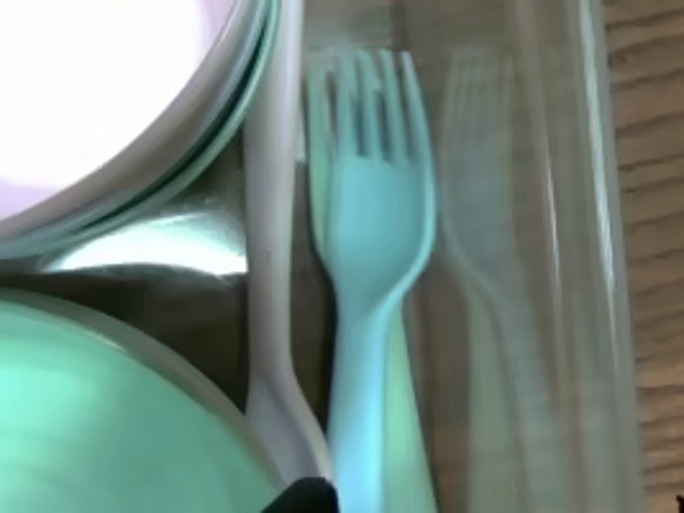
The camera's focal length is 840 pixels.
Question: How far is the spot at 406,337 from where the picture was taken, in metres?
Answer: 0.206 m

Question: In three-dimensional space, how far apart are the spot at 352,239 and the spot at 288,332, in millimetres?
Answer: 27 mm

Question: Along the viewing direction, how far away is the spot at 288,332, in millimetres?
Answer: 204 mm

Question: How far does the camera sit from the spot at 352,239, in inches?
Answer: 7.8 in

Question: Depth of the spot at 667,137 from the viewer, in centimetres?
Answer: 21.0 cm

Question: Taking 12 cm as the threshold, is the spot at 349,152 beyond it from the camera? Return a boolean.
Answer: True

